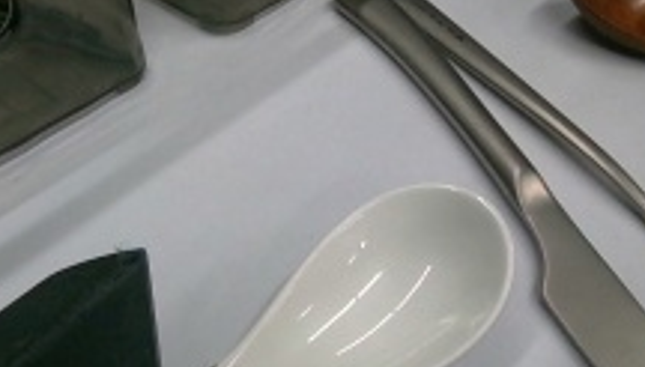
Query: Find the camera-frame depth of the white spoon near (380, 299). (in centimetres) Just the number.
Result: 14.0
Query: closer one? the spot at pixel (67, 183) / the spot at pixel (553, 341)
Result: spot at pixel (553, 341)
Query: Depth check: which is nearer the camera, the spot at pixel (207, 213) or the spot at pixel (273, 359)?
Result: spot at pixel (273, 359)
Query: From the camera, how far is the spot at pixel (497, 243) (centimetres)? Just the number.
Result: 13.7
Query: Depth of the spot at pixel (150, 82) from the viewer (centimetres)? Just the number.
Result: 20.8
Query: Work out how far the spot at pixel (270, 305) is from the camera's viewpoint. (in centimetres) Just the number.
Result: 14.2
